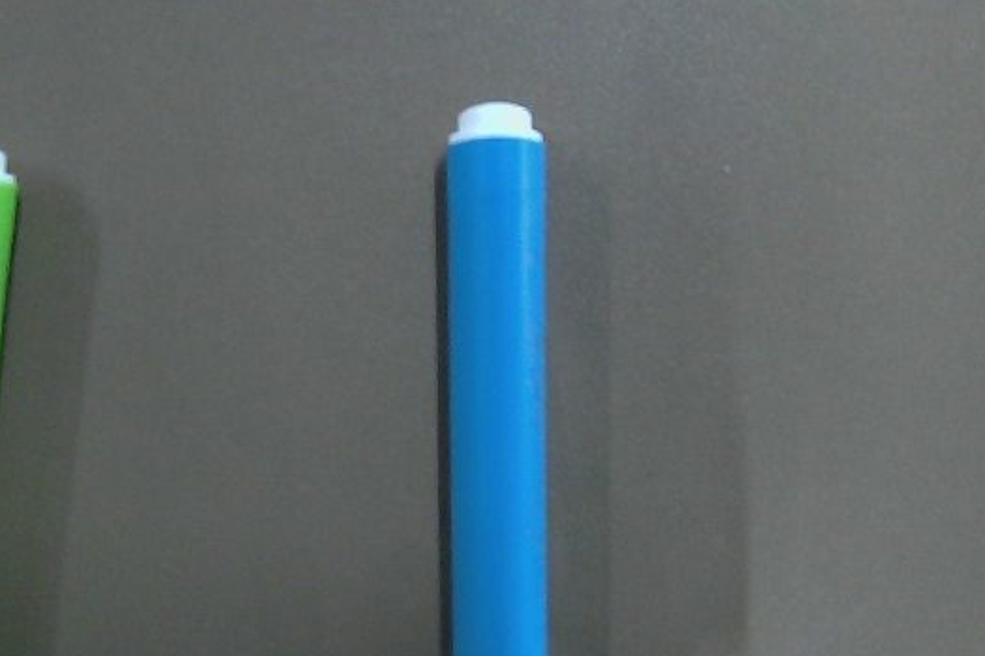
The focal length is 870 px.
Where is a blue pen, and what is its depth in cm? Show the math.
Position in the image: (495, 156)
Edges: (451, 431), (543, 431)
Size in pixels = 543 - 451 = 92 px
True size ≈ 1.5 cm
Distance from the camera = focal length · true size / size in pixels = 870 · 1.5 / 92 = 14.2 cm
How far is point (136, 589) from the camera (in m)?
0.15
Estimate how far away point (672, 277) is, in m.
0.15
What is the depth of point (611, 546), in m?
0.15
